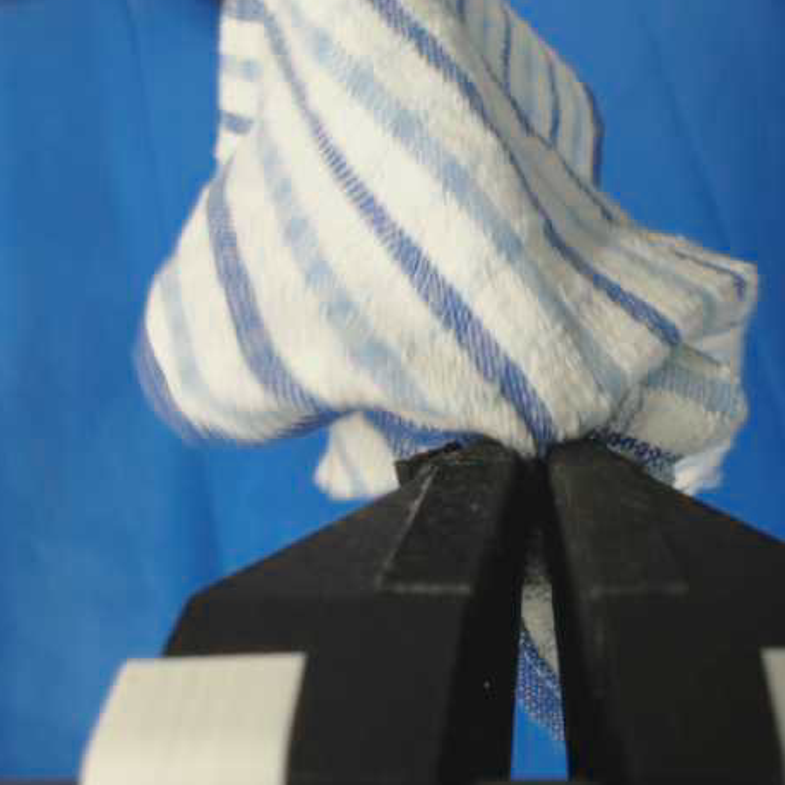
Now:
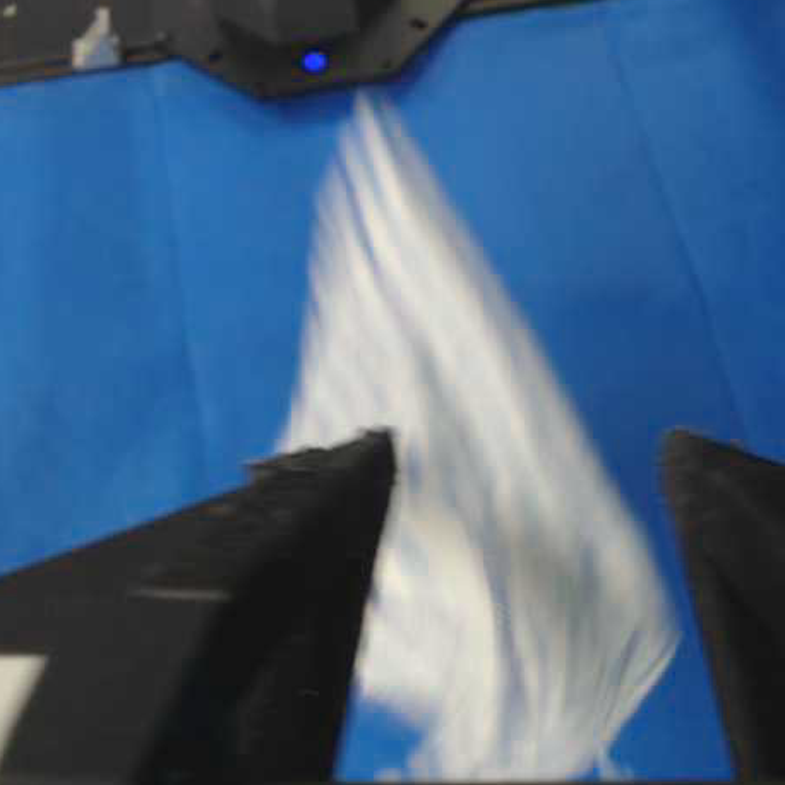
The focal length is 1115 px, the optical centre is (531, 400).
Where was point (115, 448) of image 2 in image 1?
[101, 389]
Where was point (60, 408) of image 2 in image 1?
[42, 349]
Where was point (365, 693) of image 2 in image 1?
hidden
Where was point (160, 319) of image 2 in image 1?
[143, 251]
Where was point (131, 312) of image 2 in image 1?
[112, 245]
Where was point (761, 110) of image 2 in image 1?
[777, 12]
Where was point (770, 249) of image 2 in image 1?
out of view
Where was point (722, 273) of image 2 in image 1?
[737, 189]
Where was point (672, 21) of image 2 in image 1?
out of view
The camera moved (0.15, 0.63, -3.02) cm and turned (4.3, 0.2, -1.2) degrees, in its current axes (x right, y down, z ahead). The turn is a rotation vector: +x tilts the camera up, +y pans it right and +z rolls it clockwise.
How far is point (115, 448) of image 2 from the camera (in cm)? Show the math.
Same point in image 1: (101, 389)
Lens distortion: small
With the camera's turn undone = (101, 389) rotated by (-4.3, -0.2, 1.2) degrees = (95, 464)
Shift in x = 95 - 115 = -20 px
Pixels from centre = 95 - 531 = -436 px
Depth = (focal length × move right - pixels from centre × move ahead) / shift = (1115 × 0.15 - (-436) × (-3.02)) / (-20) = (167.25 - 1316.72) / (-20) = -1149.47 / (-20) = 57.5 cm
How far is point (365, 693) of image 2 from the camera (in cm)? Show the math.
Same point in image 1: hidden, so can't triangulate
Depth ≈ 51.2 cm
